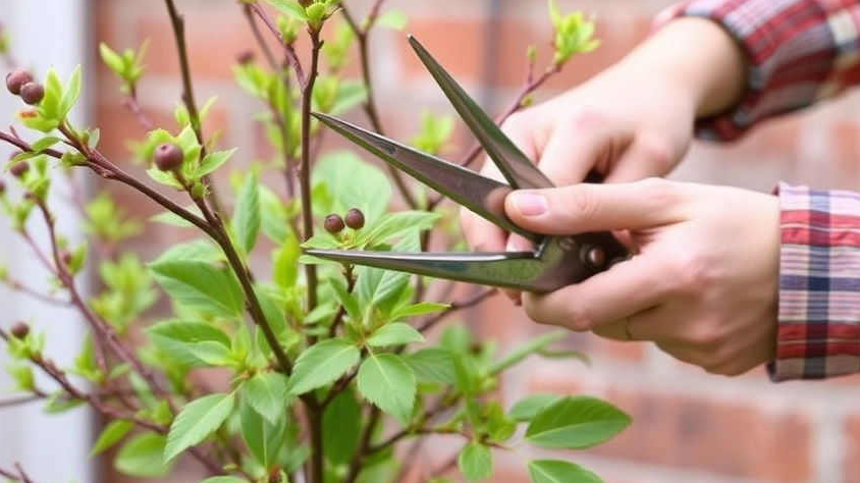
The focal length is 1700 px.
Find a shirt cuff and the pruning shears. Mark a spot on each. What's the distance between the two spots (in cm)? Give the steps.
Shirt cuff: pixel (841, 283), depth: about 75.2 cm
Pruning shears: pixel (484, 202), depth: about 71.0 cm
Difference across the image: about 16.3 cm
Depth difference = 75.2 - 71.0 = 4.2 cm
Straight-line distance = sqrt(difference across the image^2 + depth difference^2) = sqrt(16.3^2 + 4.2^2) = 16.8 cm
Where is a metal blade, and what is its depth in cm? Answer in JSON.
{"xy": [458, 266], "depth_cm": 68.6}
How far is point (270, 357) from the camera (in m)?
0.687
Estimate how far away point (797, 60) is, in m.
0.975
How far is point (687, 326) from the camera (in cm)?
75.5
